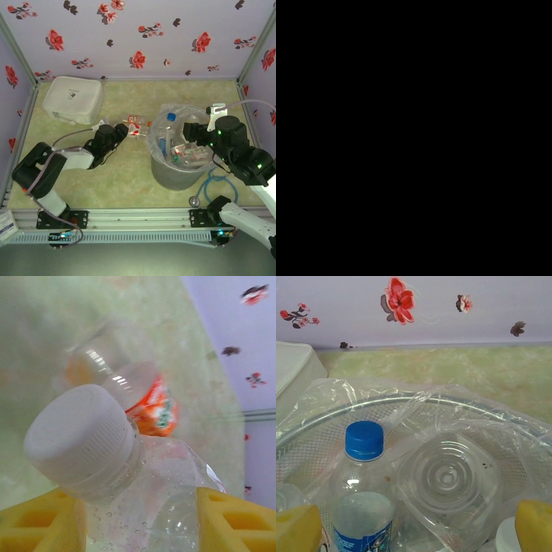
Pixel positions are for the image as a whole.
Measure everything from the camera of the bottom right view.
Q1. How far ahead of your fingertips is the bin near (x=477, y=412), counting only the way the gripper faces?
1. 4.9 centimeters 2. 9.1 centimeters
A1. 2

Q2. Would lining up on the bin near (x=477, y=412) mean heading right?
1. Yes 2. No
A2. 1

